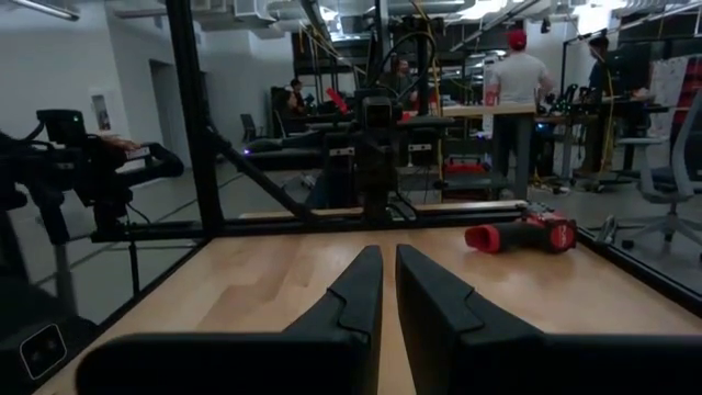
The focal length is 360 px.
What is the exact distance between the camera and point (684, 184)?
6.995ft

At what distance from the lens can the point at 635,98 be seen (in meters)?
3.497

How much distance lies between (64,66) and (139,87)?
897mm

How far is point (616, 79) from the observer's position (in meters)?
3.592

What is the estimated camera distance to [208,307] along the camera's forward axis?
48.5 cm

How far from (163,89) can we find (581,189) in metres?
5.816

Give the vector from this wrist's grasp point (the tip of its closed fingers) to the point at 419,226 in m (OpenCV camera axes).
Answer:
(0.128, 0.039, 0.646)

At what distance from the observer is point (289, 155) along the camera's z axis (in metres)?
1.147

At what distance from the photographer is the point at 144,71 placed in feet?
16.601

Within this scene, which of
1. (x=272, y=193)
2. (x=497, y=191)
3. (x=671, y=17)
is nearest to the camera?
(x=272, y=193)

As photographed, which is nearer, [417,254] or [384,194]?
[417,254]

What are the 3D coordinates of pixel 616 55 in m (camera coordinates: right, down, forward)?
(2.689, -1.472, 3.607)

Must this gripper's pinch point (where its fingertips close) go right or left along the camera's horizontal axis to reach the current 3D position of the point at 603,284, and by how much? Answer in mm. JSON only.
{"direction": "right", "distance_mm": 336}

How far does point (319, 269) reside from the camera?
23.08 inches

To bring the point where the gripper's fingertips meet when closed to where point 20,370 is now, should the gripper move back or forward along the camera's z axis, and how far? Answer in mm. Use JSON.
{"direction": "forward", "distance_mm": 229}

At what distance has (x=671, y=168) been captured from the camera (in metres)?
2.191

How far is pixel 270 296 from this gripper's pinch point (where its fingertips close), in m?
0.435

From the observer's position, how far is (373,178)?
73.4 centimetres

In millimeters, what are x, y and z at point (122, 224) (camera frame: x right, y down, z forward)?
(-521, 57, 794)

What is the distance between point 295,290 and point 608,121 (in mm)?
4190

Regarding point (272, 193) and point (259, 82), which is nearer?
point (272, 193)

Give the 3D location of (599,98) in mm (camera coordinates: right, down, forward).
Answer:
(2478, -1021, 3566)

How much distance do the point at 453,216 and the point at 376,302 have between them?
2.410 ft

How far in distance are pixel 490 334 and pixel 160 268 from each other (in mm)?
692

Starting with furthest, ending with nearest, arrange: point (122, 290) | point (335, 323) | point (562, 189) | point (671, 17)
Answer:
point (671, 17)
point (562, 189)
point (122, 290)
point (335, 323)

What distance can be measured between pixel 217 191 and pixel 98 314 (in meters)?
0.327

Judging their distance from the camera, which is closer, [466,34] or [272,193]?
[272,193]
